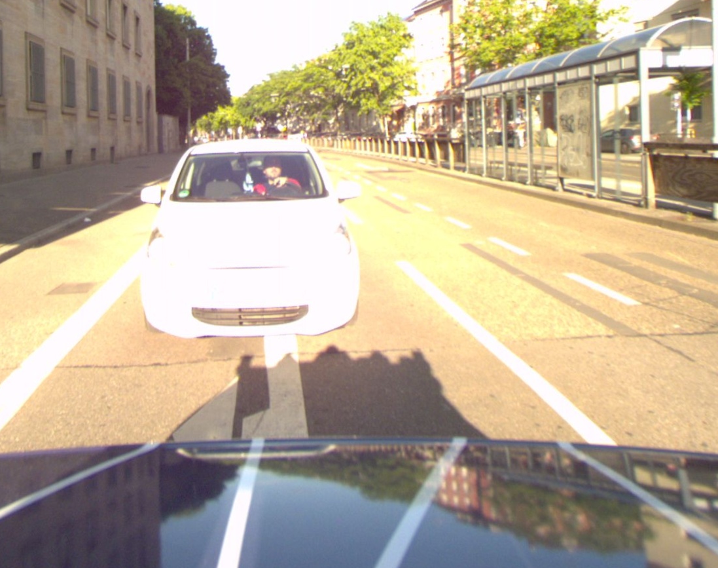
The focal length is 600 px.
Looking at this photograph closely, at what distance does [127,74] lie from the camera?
29.4 meters

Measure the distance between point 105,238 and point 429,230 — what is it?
5292mm

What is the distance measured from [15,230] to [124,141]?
22038 millimetres

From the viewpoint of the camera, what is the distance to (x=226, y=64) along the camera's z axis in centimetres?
5671

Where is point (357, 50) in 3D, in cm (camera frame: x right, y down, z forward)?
(-16, -2432, 6033)

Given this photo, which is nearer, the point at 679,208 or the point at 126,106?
the point at 679,208

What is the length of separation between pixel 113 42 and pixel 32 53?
10960 millimetres

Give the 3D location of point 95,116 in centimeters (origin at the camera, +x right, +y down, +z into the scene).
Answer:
(-1145, -696, 2359)

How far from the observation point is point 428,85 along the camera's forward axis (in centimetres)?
6663

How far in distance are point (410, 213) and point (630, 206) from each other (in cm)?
384

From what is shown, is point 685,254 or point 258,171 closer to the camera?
point 258,171

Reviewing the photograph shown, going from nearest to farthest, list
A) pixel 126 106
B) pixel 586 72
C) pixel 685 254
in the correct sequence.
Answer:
pixel 685 254
pixel 586 72
pixel 126 106

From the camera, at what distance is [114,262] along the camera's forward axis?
7.73 metres

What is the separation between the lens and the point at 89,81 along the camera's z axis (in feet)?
74.4

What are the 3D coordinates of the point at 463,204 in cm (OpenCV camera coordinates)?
(210, -173, 1309)

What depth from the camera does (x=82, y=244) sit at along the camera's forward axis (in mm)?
9047

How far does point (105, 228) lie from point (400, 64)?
5745 cm

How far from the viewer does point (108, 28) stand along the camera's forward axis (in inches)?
990

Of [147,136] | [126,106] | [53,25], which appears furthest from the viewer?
[147,136]

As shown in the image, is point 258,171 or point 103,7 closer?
point 258,171

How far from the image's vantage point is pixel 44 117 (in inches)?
707

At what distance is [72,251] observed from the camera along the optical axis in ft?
27.6

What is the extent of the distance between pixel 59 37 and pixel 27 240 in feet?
46.2
